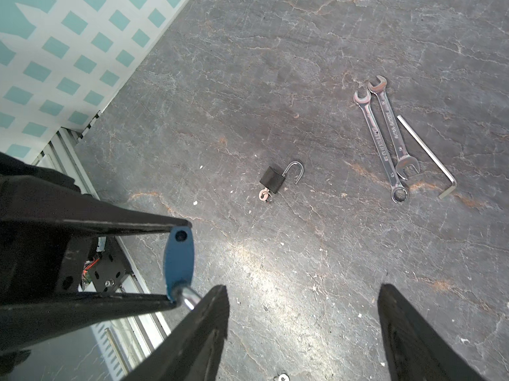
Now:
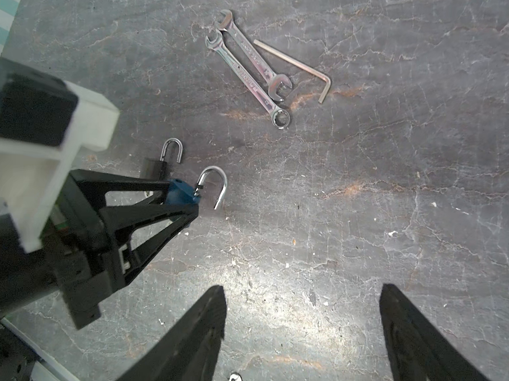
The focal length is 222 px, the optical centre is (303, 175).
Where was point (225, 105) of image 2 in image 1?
[351, 156]
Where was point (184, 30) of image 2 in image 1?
[336, 74]
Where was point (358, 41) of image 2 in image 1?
[495, 162]
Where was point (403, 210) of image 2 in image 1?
[482, 327]
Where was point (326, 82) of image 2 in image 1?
[453, 184]
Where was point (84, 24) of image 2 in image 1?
[251, 27]
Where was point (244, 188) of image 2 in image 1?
[344, 233]
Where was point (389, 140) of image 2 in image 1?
[491, 261]
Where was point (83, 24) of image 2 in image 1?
[250, 26]
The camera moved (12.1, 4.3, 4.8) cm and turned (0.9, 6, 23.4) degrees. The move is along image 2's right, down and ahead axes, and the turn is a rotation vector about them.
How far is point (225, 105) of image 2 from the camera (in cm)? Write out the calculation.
Match in image 1: (351, 156)
Lens distortion: small
With the camera's turn undone = (351, 156) rotated by (-0.9, -6, -23.4) degrees = (317, 147)
Parallax in x = 317 − 225 = 92 px
Pixels from centre = 317 − 303 = 14 px
Depth = (focal length × move right − pixels from centre × move ahead) ÷ parallax = (222 × 12.1 − 14 × 4.8) ÷ 92 = (2686.2 − 67.2) ÷ 92 = 2619 ÷ 92 = 28.5 cm
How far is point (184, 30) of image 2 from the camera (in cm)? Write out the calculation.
Match in image 1: (336, 74)
Lens distortion: small, but non-square pixels can throw off triangulation
Estimated depth ≈ 31.0 cm
